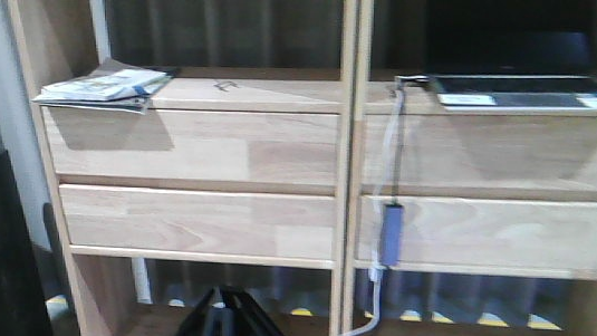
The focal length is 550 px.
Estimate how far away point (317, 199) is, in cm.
101.8
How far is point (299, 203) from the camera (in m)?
1.028
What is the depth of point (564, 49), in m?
1.024
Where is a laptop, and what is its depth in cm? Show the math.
Pixel: (503, 55)
Endpoints: (426, 55), (590, 55)
Apparent size = 590 − 426 = 164 px
Actual size ≈ 29.5 cm
Depth = focal length × actual size / apparent size = 550 × 29.5 / 164 = 98.9 cm
